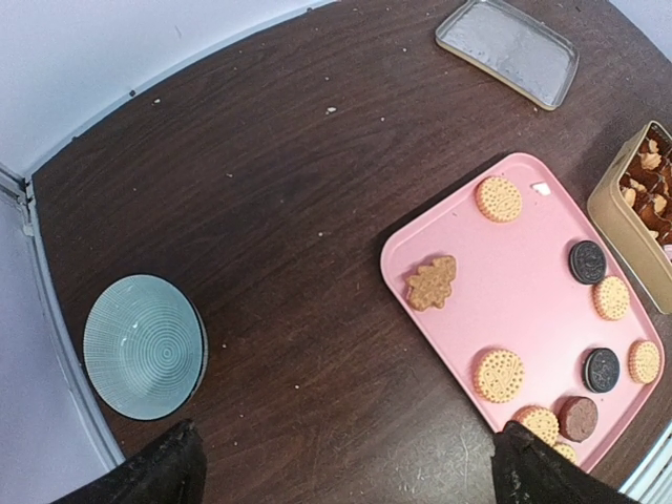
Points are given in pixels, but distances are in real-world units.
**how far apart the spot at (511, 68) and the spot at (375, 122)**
About 22 cm, straight-line.

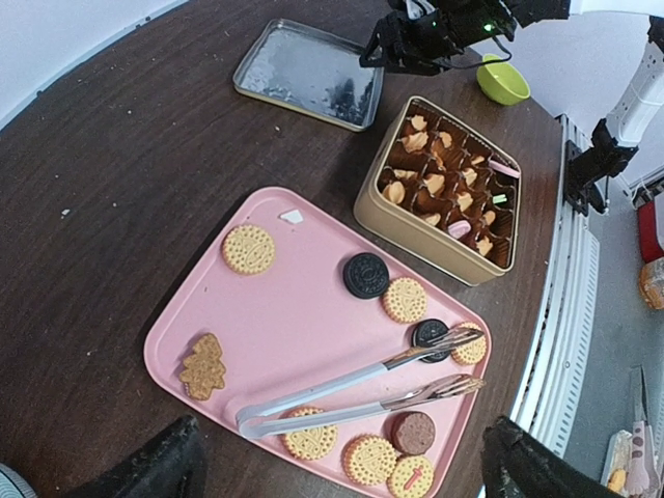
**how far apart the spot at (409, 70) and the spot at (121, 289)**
About 42 cm, straight-line.

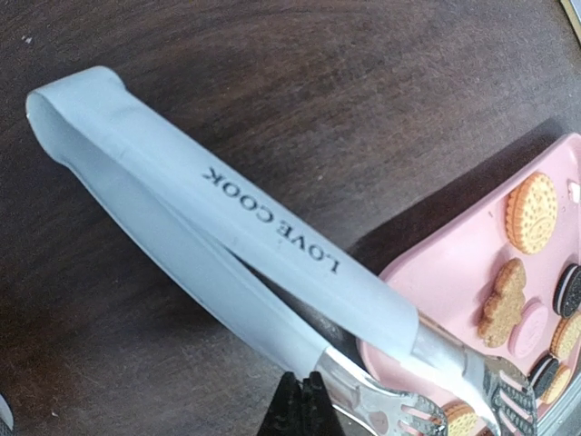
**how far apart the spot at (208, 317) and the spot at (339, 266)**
About 6 cm, straight-line.

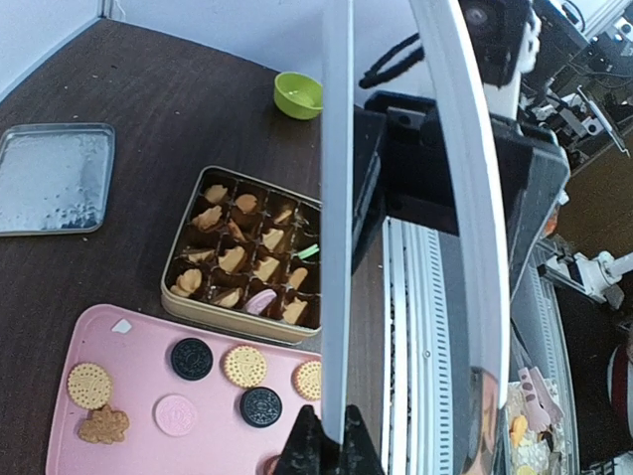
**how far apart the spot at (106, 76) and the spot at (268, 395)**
About 58 cm, straight-line.

